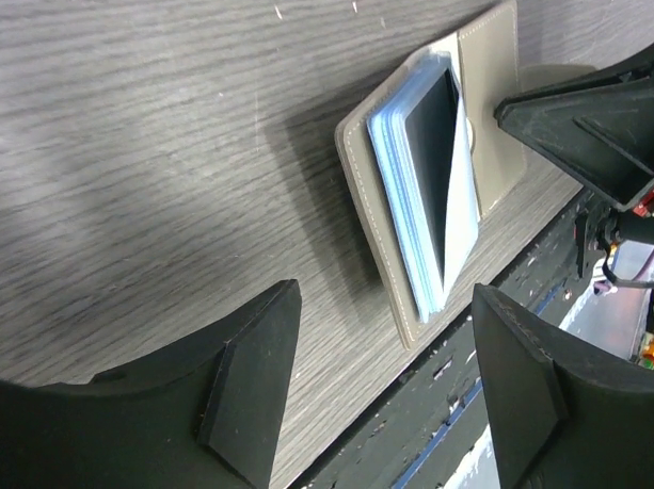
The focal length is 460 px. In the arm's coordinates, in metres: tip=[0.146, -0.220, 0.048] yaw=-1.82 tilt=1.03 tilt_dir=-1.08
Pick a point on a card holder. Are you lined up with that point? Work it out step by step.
Card holder: at (481, 46)
Where the gripper would land, going straight down: (304, 267)
Error right in the picture ≈ 0.107 m
Error up in the picture ≈ 0.088 m
Picture right, in the arm's axes = (cos(yaw), sin(yaw)) = (cos(-1.82), sin(-1.82)) = (-0.247, -0.969)
Picture up, in the arm's axes = (-sin(yaw), cos(yaw)) = (0.969, -0.247)
Move = error right * picture right + error up * picture up = 0.107 * (-0.247, -0.969) + 0.088 * (0.969, -0.247) = (0.059, -0.125) m
Target = tip + move = (0.146, -0.220) + (0.059, -0.125) = (0.205, -0.345) m
Length of the move = sqrt(0.059^2 + (-0.125)^2) = 0.138 m
Lined up (within 0.02 m)? 0.138 >= 0.02, so no
